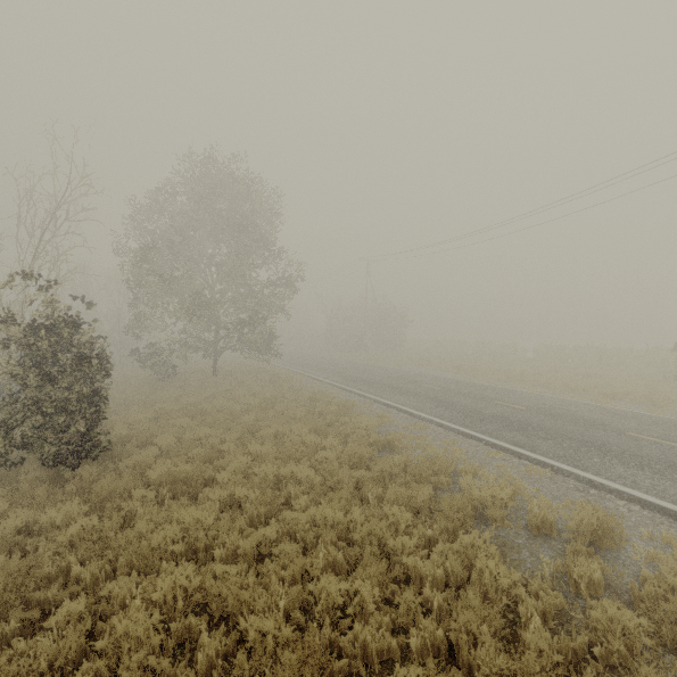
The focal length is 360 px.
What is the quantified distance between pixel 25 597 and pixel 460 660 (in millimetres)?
5494

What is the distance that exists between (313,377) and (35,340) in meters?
17.4

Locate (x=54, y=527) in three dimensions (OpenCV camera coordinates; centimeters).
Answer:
(-511, 339, 655)

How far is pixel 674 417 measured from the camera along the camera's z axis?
13.5 m

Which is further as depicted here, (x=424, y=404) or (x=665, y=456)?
(x=424, y=404)

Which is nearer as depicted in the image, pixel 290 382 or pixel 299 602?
pixel 299 602

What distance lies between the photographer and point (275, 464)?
30.1 feet

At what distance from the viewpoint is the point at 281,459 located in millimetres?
9857

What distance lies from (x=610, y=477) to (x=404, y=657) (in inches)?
255

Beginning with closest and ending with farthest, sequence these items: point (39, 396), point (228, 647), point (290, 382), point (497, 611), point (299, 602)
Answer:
point (228, 647) → point (497, 611) → point (299, 602) → point (39, 396) → point (290, 382)

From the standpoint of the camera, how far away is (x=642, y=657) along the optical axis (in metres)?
3.96

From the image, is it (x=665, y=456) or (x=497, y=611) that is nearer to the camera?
(x=497, y=611)

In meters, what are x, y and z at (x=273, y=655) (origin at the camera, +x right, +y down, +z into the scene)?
(-0.68, 3.30, 3.83)

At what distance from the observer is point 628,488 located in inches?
298

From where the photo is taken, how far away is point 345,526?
6440 millimetres

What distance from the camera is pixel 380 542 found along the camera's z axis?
6188 mm

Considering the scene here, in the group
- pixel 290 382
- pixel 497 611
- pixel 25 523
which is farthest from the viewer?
pixel 290 382

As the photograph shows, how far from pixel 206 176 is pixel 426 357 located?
80.0ft

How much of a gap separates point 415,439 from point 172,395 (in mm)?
12574

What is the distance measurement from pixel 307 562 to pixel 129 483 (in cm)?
474

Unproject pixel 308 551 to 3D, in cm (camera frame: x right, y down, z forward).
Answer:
(-51, 366, 630)

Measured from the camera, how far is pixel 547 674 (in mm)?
3601
